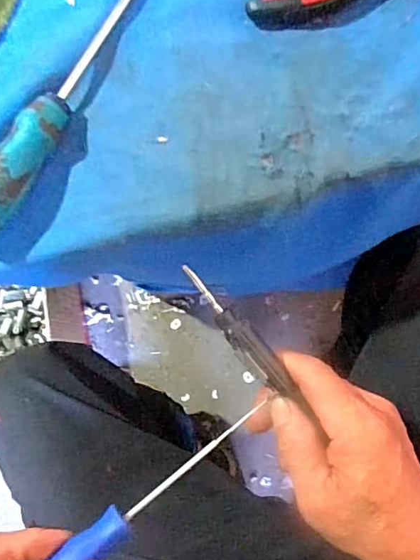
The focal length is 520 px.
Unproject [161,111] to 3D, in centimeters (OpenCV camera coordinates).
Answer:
(-3.0, -10.7, 36.2)

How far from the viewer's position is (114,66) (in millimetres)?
371

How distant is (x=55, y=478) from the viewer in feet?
1.562

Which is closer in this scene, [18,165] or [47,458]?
[18,165]

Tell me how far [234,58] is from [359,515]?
293 millimetres

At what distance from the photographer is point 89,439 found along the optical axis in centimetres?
48.6

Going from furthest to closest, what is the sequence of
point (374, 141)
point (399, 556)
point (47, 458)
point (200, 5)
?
point (47, 458) → point (200, 5) → point (374, 141) → point (399, 556)

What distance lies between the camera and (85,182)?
0.357 meters

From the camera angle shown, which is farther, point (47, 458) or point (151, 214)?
point (47, 458)

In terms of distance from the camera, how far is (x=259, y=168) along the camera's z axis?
345 mm

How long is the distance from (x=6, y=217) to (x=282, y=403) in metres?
0.205

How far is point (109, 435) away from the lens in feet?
1.609

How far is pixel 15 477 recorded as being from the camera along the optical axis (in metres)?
0.488

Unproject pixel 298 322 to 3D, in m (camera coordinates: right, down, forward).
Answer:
(0.165, 0.082, 0.946)

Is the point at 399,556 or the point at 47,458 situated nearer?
the point at 399,556

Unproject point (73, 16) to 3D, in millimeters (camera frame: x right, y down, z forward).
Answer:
(-88, -169, 379)

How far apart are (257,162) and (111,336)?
715mm

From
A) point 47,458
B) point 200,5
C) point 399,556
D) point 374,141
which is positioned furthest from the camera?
point 47,458

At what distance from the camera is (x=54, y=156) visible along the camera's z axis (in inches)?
13.90

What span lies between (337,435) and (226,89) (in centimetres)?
23.3

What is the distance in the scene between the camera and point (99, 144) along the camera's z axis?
36.0 cm

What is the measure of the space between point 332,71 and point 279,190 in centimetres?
8.2

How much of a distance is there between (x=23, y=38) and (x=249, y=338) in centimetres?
25.7
